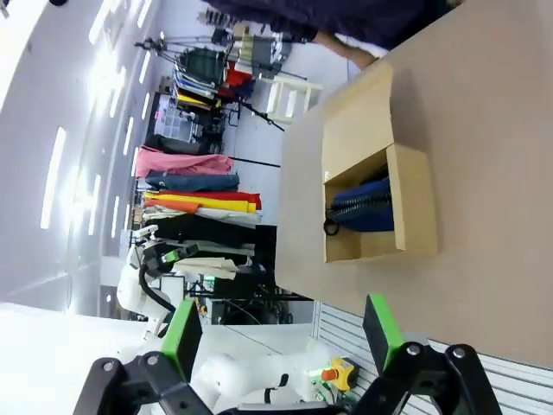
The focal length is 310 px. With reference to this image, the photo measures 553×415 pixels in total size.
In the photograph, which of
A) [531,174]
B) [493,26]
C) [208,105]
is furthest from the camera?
[208,105]

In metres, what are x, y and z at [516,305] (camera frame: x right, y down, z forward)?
(0.324, 0.125, 0.324)

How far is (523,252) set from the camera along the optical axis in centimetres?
32.7

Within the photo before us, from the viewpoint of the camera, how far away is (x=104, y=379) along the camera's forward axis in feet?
0.290

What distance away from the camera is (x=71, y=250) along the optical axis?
146.16 inches

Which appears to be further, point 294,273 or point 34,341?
point 34,341

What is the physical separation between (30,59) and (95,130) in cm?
243.2

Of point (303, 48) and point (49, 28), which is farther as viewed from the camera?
point (303, 48)

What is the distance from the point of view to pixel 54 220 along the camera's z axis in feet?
9.832

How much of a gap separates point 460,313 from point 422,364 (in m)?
0.408

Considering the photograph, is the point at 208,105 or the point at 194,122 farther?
the point at 194,122

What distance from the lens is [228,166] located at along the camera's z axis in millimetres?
2245

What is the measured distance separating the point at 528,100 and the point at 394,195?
26.4cm

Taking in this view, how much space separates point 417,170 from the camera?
496mm

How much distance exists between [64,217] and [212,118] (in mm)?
4004

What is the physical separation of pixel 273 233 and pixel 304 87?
158.7 centimetres

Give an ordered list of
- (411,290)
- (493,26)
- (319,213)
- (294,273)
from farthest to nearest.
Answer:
(294,273) → (319,213) → (411,290) → (493,26)

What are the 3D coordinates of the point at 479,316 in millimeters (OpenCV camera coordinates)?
(299, 153, 380)

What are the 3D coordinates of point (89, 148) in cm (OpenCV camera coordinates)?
(-284.8, -99.0, 409.8)

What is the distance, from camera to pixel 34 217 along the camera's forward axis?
245.1cm

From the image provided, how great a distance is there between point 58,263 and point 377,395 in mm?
4181

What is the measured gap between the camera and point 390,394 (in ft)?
0.278

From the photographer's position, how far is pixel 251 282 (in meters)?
2.721
